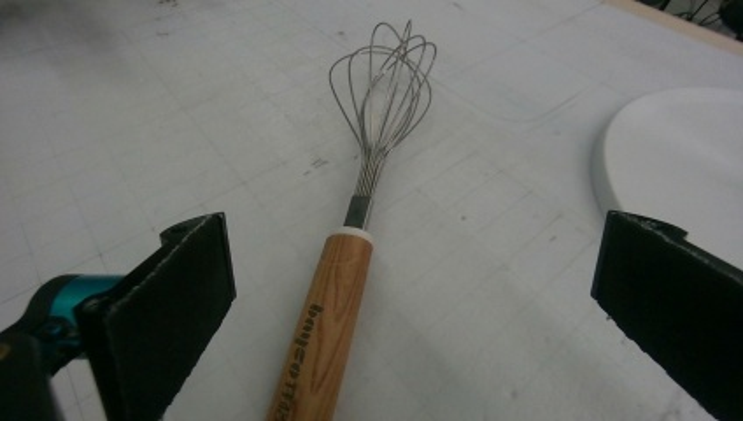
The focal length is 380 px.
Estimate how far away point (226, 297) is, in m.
0.09
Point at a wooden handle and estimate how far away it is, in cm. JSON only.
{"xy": [305, 395], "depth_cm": 12.1}
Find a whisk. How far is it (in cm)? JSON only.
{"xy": [382, 81], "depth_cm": 26.6}
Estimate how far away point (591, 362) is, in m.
0.15
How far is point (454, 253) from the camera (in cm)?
18.1
